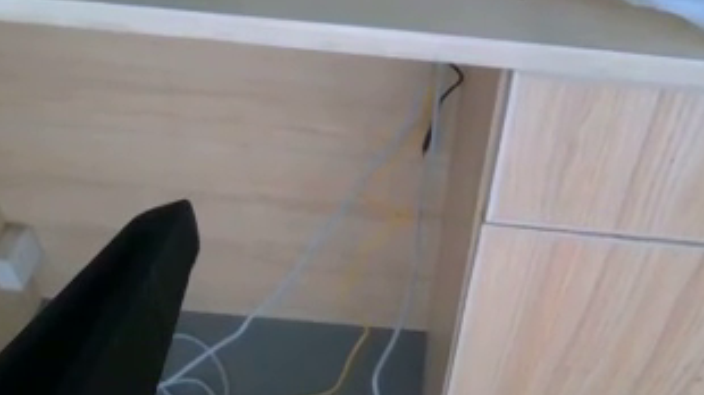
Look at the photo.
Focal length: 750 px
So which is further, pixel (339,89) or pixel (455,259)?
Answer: pixel (339,89)
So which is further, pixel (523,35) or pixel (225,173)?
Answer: pixel (225,173)
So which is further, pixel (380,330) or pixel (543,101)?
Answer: pixel (380,330)
